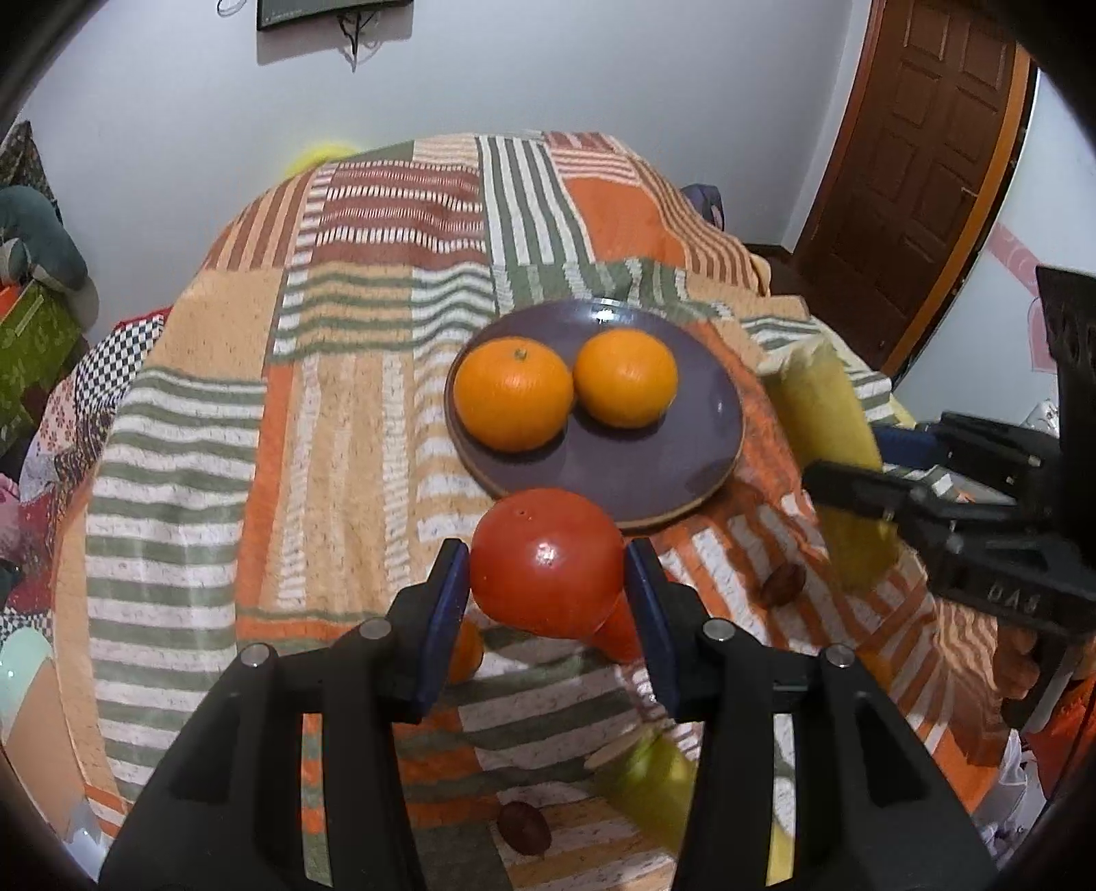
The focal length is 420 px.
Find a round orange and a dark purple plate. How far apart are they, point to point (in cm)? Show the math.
Round orange: at (512, 388), depth ≈ 21.9 cm
Dark purple plate: at (649, 474), depth ≈ 24.1 cm
Offset in the image plane ≈ 9.1 cm
Depth offset = 24.1 - 21.9 = 2.2 cm
Total distance = √(offset in the image plane² + depth offset²) = √(9.1² + 2.2²) = 9.4 cm
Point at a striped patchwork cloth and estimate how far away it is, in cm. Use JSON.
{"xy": [279, 478], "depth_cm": 22.2}
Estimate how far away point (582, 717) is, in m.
0.156
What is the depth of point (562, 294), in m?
0.373
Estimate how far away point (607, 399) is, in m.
0.239
